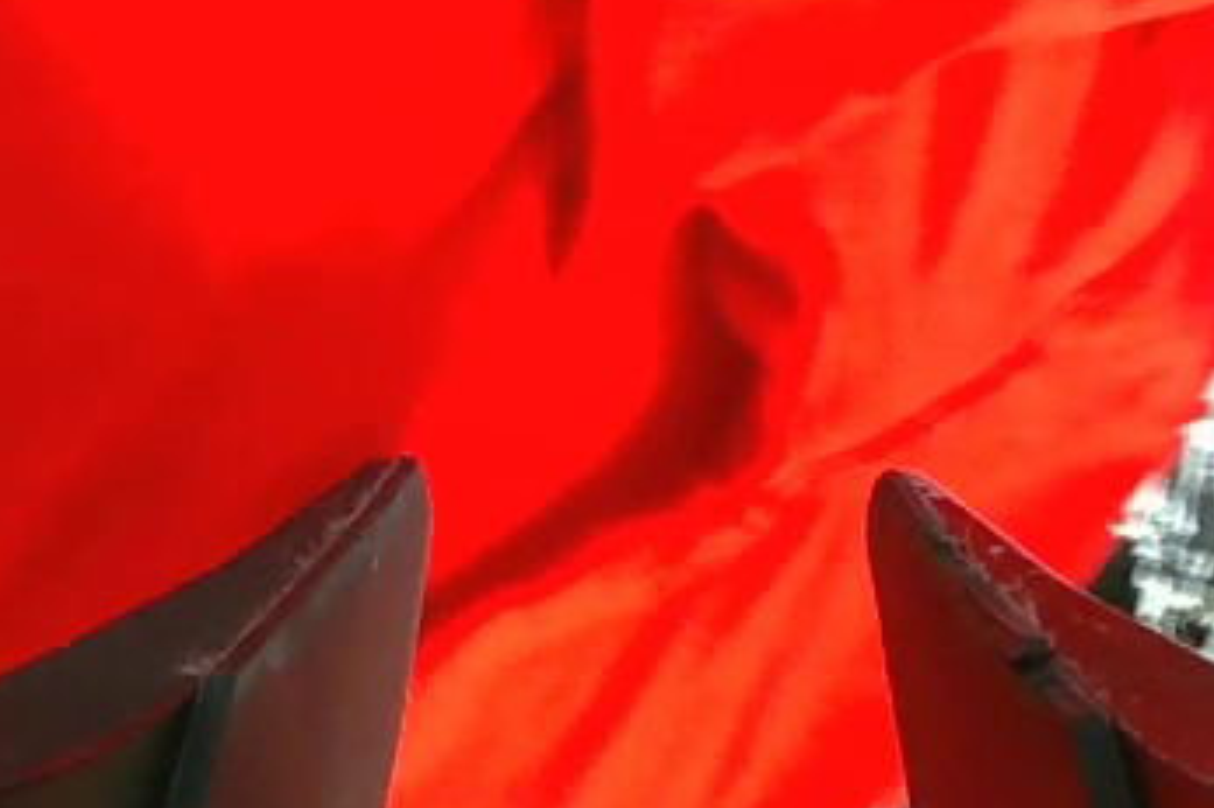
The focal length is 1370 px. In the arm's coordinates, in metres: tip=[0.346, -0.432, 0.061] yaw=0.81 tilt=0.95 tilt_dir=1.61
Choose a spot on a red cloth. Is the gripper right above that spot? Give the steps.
Red cloth: at (669, 5)
Where the gripper would land: (454, 425)
Gap right in the picture: about 0.023 m
Gap up in the picture: about 0.052 m
Picture right, in the arm's axes = (cos(yaw), sin(yaw)) = (cos(0.81), sin(0.81)) = (0.689, 0.724)
Picture up, in the arm's axes = (-sin(yaw), cos(yaw)) = (-0.724, 0.689)
Move = gap right * picture right + gap up * picture up = 0.023 * (0.689, 0.724) + 0.052 * (-0.724, 0.689) = (-0.022, 0.052) m
New position = tip + move = (0.346, -0.432) + (-0.022, 0.052) = (0.324, -0.380) m
Length of the move = sqrt((-0.022)^2 + 0.052^2) = 0.056 m
Lined up (within 0.02 m)? 0.056 >= 0.02, so no
